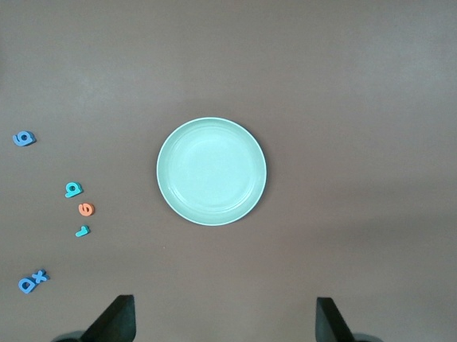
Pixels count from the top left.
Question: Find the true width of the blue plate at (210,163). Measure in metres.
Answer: 0.198

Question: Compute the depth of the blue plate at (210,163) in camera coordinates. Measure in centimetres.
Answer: 57.3

